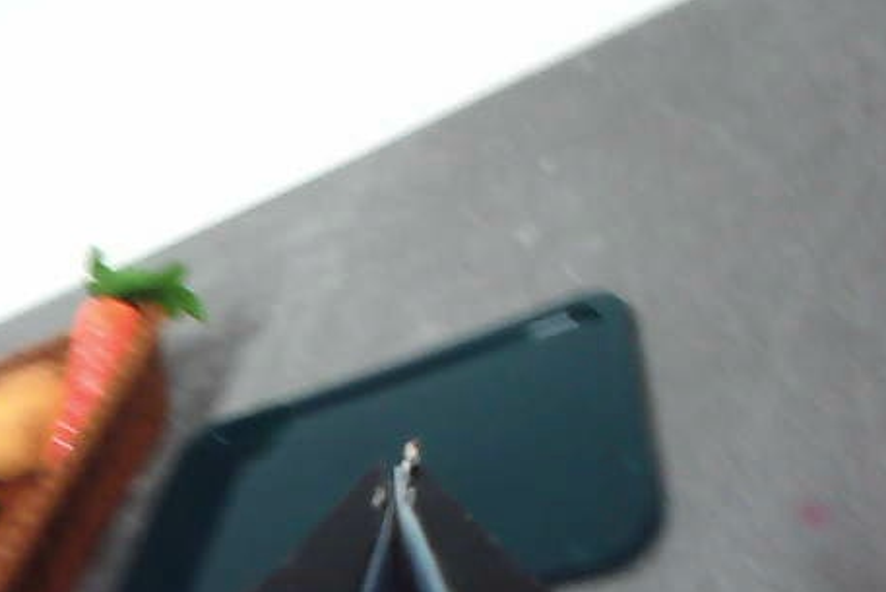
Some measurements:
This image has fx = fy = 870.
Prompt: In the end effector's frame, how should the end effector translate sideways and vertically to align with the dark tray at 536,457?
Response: 58 millimeters to the right, 113 millimeters down

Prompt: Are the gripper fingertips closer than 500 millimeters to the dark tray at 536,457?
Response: yes

